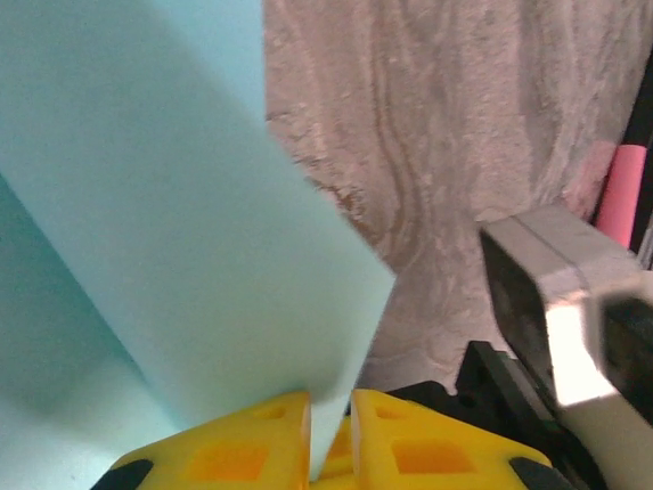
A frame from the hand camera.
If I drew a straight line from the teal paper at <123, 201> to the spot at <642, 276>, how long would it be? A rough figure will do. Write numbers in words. eleven centimetres
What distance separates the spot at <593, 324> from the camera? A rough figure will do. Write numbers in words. ten centimetres
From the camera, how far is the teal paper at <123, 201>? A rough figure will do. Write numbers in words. seven centimetres
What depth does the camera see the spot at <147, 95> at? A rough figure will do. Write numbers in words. seven centimetres
